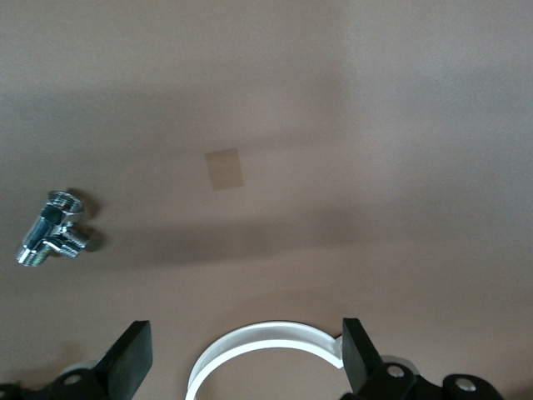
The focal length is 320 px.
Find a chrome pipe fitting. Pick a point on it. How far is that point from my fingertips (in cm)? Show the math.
Where the fingertips would meet: at (248, 325), depth: about 16.4 cm
Chrome pipe fitting: at (51, 227), depth: about 22.7 cm
Ahead = object depth - fingertip depth = 22.7 - 16.4 = 6.3 cm
Right of the fingertips: about -14.4 cm
Down from the fingertips: about -4.5 cm
Distance = sqrt(ahead^2 + right^2 + down^2) = sqrt(6.3^2 + (-14.4)^2 + (-4.5)^2) = 16.3 cm
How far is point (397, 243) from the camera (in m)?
0.279
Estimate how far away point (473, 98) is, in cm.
24.4
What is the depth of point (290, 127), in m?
0.240
